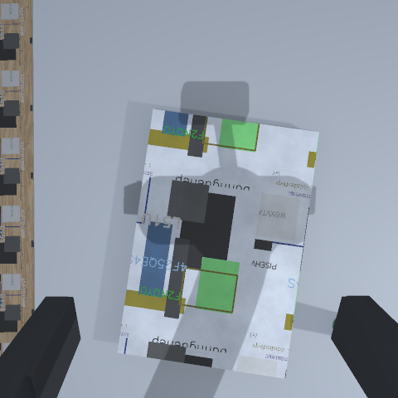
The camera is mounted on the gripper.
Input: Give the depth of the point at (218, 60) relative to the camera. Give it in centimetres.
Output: ~29.3 cm.
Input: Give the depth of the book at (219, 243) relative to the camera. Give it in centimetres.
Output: ~27.2 cm.
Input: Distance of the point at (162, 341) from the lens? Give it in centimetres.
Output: ~26.7 cm.
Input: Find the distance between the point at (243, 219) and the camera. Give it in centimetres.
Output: ~27.4 cm.
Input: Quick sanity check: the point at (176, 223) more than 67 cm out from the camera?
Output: No.
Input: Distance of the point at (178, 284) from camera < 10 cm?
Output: No.
